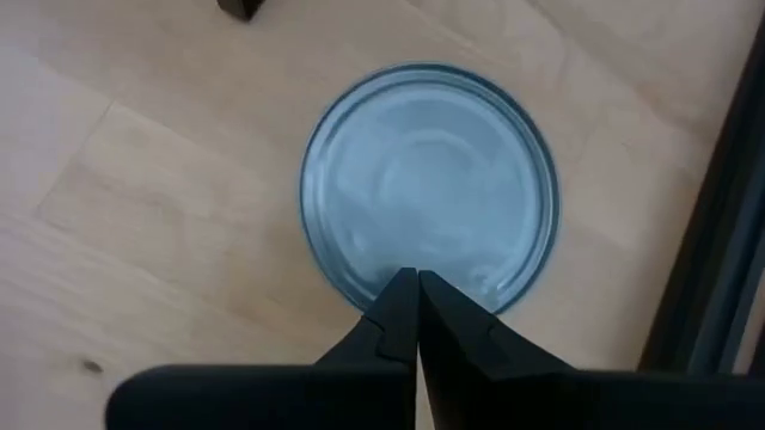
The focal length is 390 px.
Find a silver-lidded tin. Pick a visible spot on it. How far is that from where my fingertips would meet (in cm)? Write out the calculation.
Where the fingertips would meet: at (422, 284), depth ≈ 10.9 cm
Silver-lidded tin: at (432, 196), depth ≈ 12.3 cm
Ahead = object depth − fingertip depth = 12.3 − 10.9 = 1.4 cm
Right of the fingertips ≈ 0.4 cm
Down from the fingertips ≈ -2.5 cm
Straight-line distance = √(ahead² + right² + down²) = √(1.4² + 0.4² + (-2.5)²) = 2.9 cm
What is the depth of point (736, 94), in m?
0.192
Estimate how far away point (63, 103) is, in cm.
13.4
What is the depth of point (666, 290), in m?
0.173
